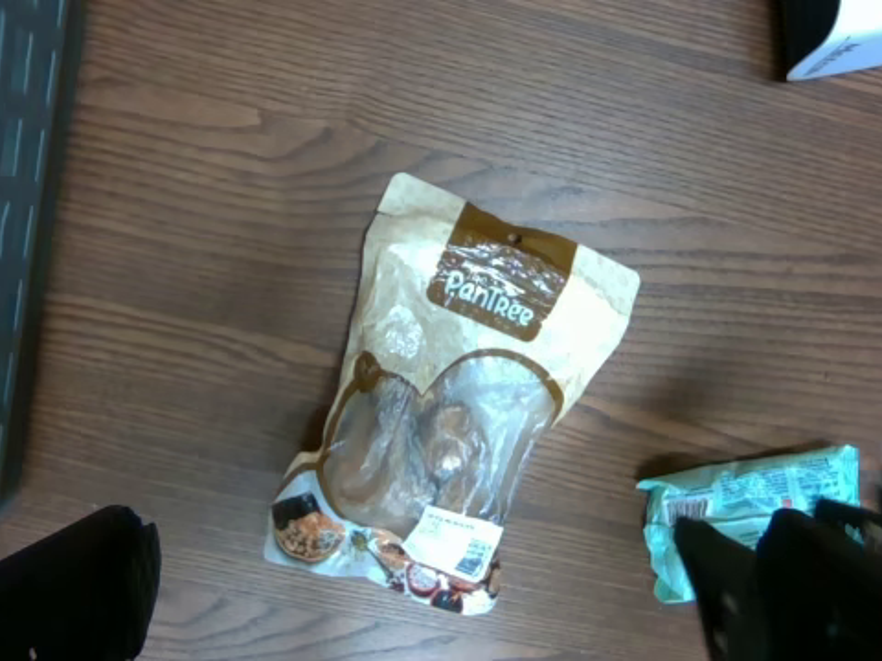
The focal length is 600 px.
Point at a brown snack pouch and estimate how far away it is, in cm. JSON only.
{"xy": [493, 303], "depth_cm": 33.3}
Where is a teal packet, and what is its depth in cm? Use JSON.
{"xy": [730, 494], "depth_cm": 35.1}
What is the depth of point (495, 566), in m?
0.34
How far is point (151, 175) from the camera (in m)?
0.33
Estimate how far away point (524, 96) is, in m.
0.34
